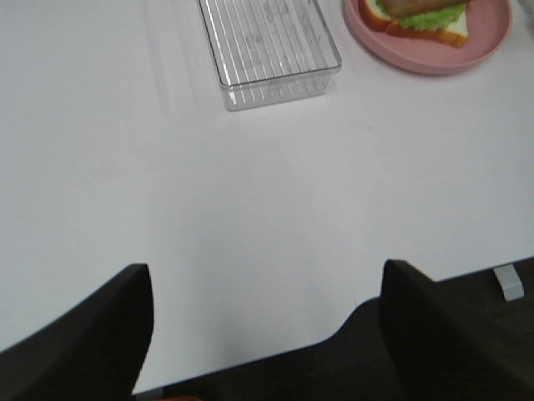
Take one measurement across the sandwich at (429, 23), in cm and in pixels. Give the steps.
Actual size ≈ 12.0 cm
Edges: (366, 23), (466, 23)
Apparent size = 466 - 366 = 100 px
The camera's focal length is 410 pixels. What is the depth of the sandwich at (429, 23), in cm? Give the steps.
Depth = focal length * actual size / apparent size = 410 * 12.0 / 100 = 49.2 cm
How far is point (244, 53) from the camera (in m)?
0.50
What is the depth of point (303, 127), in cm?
45.9
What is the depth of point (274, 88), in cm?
44.6
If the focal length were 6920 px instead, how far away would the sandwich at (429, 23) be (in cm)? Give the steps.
Depth = focal length * actual size / apparent size = 6920 * 12.0 / 100 = 830.4 cm
